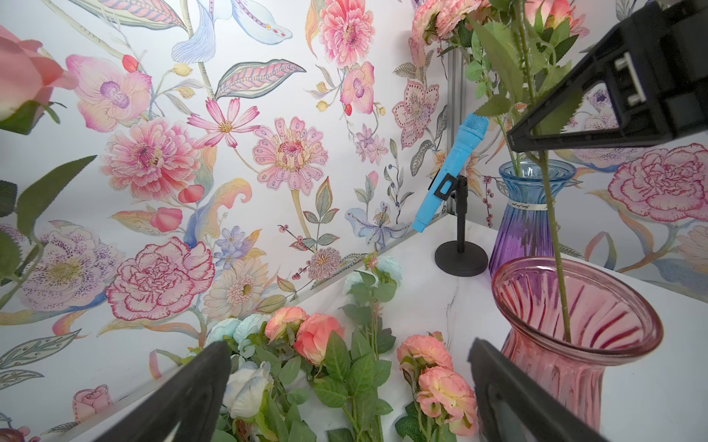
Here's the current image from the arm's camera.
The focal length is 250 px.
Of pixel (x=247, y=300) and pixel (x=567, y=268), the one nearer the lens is pixel (x=567, y=268).
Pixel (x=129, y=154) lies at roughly 35.7 cm from the camera.
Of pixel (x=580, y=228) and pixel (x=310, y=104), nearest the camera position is pixel (x=310, y=104).
